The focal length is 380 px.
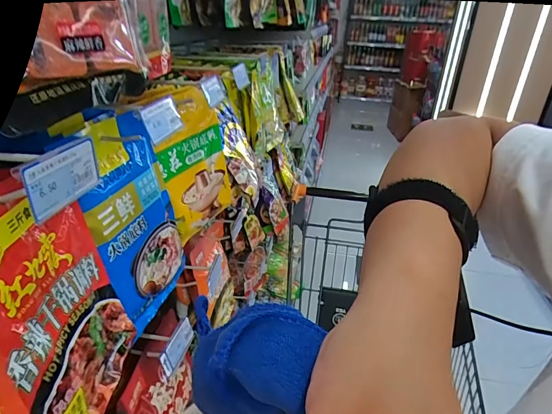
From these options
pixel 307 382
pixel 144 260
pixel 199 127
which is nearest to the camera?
pixel 307 382

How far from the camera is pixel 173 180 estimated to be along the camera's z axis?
0.635 meters

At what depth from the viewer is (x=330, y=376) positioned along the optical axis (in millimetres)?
144

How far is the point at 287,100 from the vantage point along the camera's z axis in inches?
58.00

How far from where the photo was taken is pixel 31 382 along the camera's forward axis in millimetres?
314

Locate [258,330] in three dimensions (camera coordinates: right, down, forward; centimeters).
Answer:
(-0.8, 6.0, 18.2)

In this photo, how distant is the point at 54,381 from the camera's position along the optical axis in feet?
1.109

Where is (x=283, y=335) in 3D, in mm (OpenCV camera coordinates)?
(4, 61, 180)

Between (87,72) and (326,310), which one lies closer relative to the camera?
(87,72)

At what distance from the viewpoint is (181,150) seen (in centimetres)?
64.3

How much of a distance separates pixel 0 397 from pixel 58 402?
8.6 cm

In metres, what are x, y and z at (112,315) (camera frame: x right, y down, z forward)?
(-0.200, 0.133, 0.461)

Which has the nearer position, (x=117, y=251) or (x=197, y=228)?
(x=117, y=251)

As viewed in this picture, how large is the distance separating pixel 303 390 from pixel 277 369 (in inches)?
0.57

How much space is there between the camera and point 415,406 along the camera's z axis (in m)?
0.135

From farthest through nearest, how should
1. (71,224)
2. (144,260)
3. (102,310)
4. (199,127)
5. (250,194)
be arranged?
(250,194), (199,127), (144,260), (102,310), (71,224)

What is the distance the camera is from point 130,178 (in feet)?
1.657

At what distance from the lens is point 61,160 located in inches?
11.10

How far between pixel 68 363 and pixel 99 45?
300 mm

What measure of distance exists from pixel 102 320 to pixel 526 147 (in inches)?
17.74

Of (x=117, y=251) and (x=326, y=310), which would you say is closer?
(x=117, y=251)

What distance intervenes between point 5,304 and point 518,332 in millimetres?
524

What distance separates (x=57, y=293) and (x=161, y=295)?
213 mm
